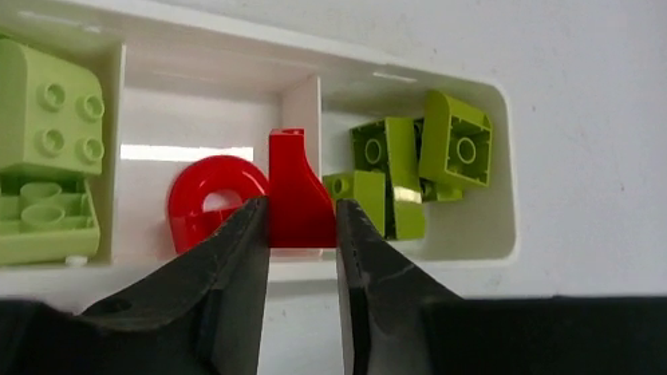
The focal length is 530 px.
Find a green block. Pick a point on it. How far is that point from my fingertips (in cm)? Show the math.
Where the fingertips would meet: pixel (310, 209), depth ≈ 14.9 cm
Green block: pixel (47, 98), depth ≈ 17.3 cm
Ahead = object depth - fingertip depth = 17.3 - 14.9 = 2.4 cm
Right of the fingertips ≈ -8.8 cm
Down from the fingertips ≈ -3.4 cm
Straight-line distance = sqrt(ahead^2 + right^2 + down^2) = sqrt(2.4^2 + (-8.8)^2 + (-3.4)^2) = 9.7 cm
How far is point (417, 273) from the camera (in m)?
0.090
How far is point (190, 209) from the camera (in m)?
0.227
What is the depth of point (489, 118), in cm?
28.6
